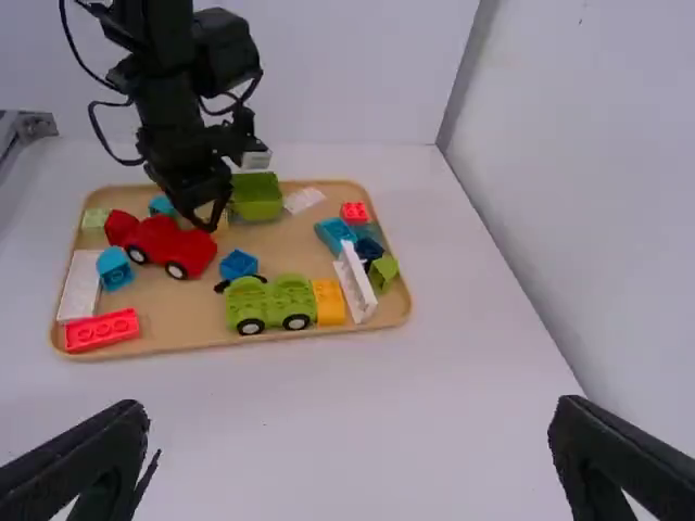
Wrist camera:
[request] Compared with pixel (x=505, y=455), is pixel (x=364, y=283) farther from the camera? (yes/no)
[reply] yes
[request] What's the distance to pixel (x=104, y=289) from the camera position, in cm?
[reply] 46.2 cm
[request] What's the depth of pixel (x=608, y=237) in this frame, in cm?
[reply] 46.3 cm
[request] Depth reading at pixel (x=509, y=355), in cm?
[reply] 49.1 cm
